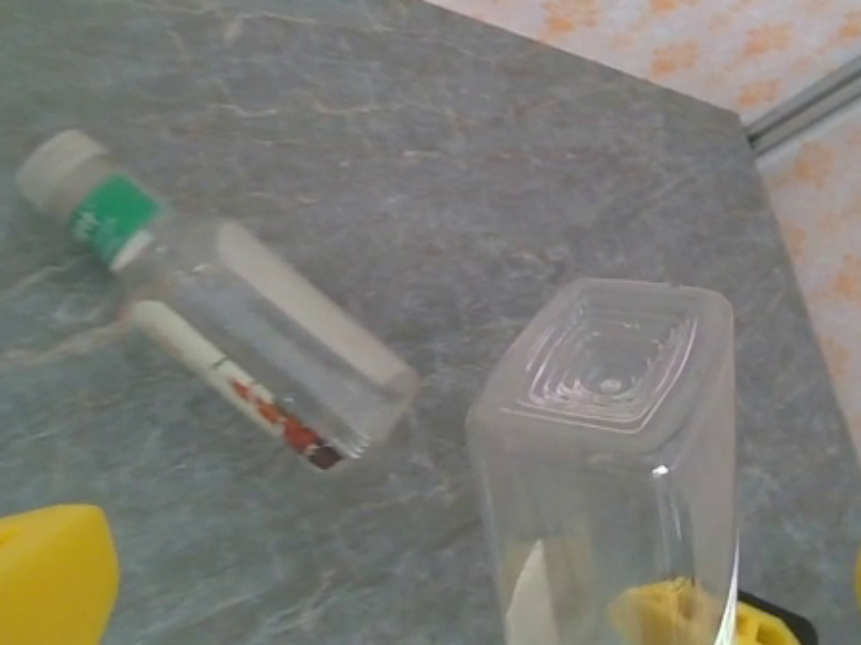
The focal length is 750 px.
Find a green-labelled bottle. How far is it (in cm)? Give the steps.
Pixel: (220, 312)
Endpoints: (34, 151), (388, 436)
Size in pixels = √((388 - 34)² + (436 - 151)²) = 454 px
Actual size ≈ 21.2 cm
Depth = focal length · actual size / size in pixels = 750 · 21.2 / 454 = 35.0 cm
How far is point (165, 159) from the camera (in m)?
0.412
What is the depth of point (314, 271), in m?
0.440
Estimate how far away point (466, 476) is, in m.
0.447
